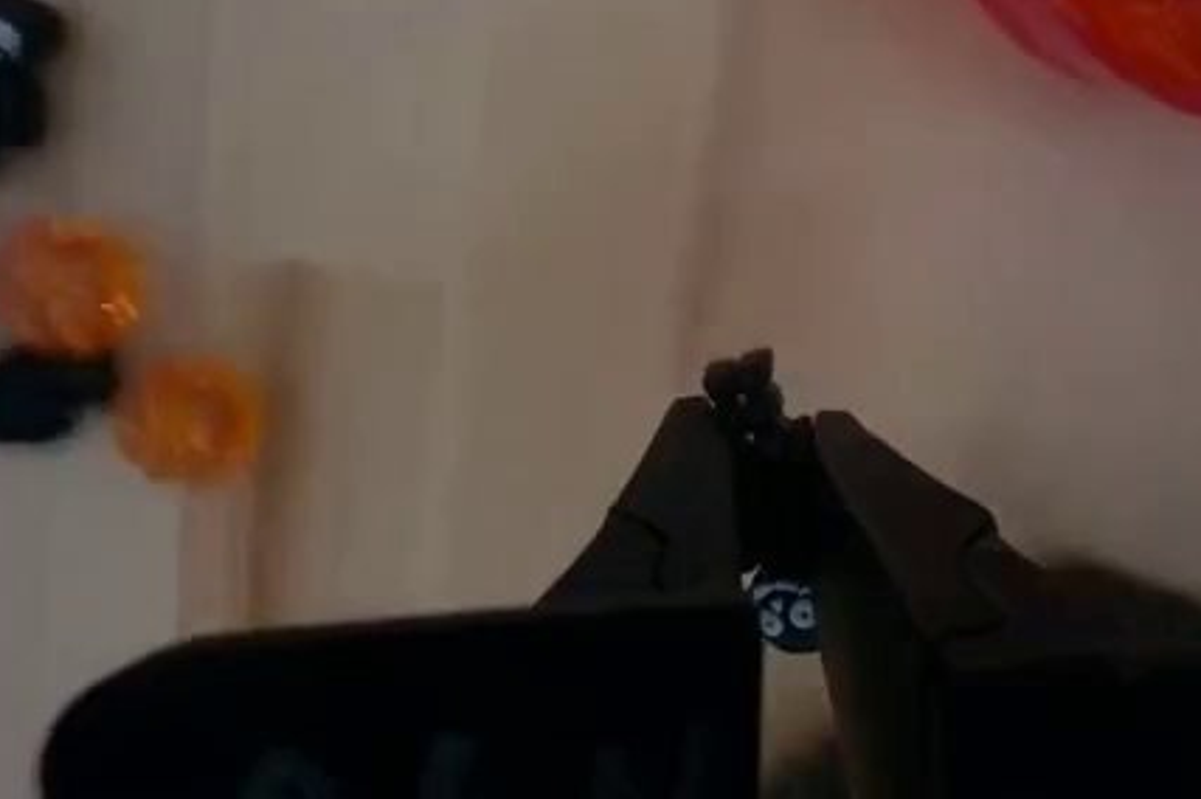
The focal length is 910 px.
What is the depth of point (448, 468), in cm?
17.7
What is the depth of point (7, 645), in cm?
17.0
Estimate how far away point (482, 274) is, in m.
0.17
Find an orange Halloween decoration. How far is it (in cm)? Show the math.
Location: (66, 274)
Edge pixels: (66, 220), (66, 355)
Apparent span = 355 - 220 = 135 px
Actual span ≈ 2.4 cm
Distance from the camera = focal length · actual span / apparent span = 910 · 2.4 / 135 = 16.2 cm
